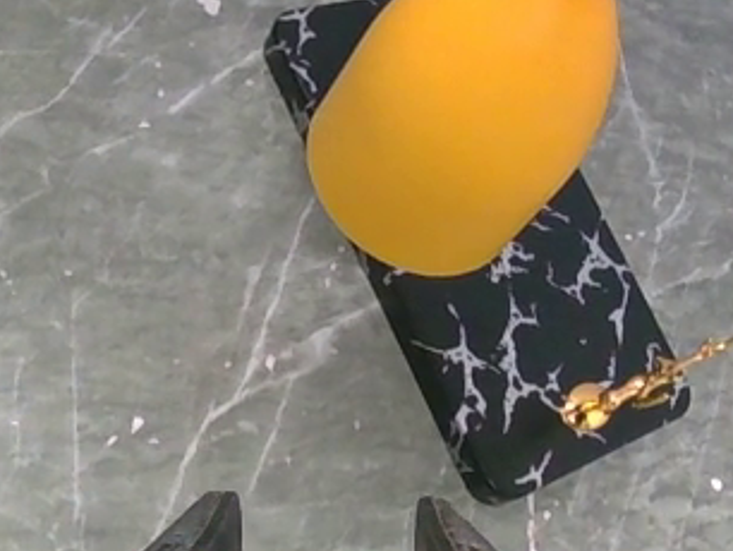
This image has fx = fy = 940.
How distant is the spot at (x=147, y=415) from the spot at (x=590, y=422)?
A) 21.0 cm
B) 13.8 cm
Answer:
A
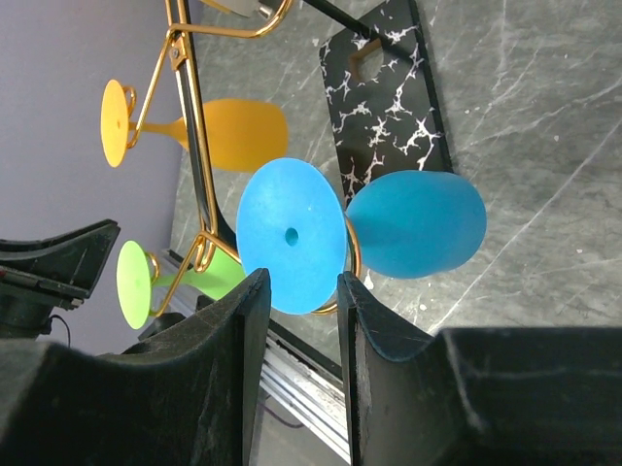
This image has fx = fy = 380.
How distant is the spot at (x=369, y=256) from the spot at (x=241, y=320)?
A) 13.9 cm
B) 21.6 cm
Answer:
A
